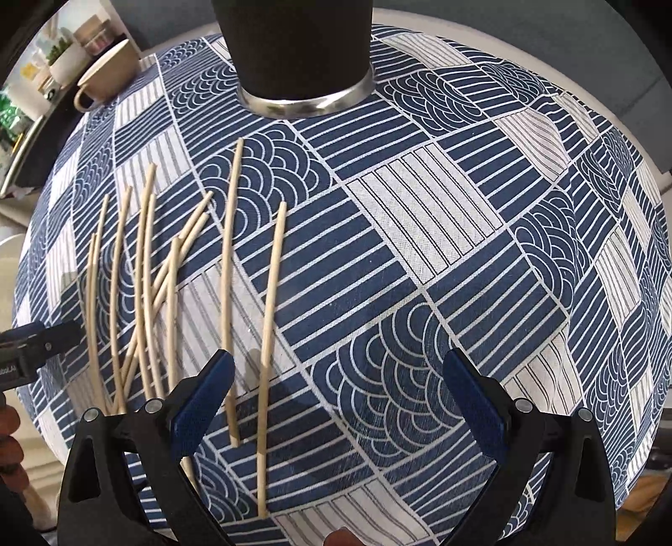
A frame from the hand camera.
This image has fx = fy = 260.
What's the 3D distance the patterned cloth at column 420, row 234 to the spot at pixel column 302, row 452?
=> That's roughly 136 millimeters.
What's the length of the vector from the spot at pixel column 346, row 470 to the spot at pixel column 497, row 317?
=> About 120 millimeters, straight-line.
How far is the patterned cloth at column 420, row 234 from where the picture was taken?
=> The depth is 137 millimeters.
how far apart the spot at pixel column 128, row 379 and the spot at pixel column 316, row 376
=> approx 130 millimeters
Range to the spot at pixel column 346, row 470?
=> Estimated at 112 millimeters.
